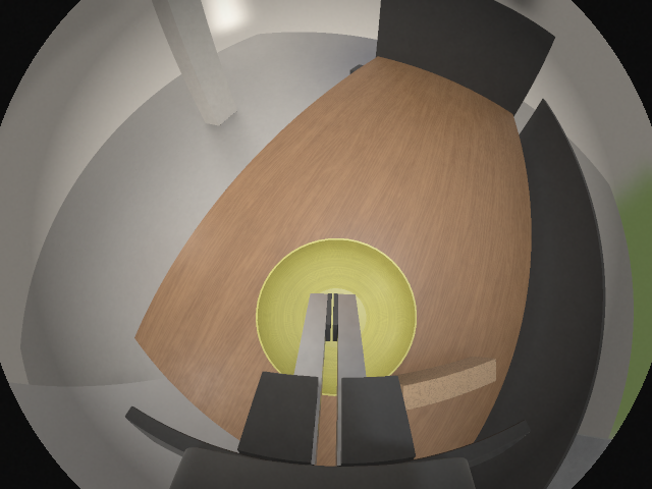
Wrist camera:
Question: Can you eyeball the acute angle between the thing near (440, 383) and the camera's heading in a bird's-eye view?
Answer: roughly 89°

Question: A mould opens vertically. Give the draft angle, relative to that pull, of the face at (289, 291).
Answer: roughly 53°

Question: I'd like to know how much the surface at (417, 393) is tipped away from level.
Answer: roughly 0°

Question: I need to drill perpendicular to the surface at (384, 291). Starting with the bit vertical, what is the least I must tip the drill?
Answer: roughly 39°

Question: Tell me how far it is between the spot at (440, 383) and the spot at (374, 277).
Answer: roughly 210 millimeters

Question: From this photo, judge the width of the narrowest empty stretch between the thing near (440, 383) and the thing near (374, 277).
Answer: roughly 26 millimeters

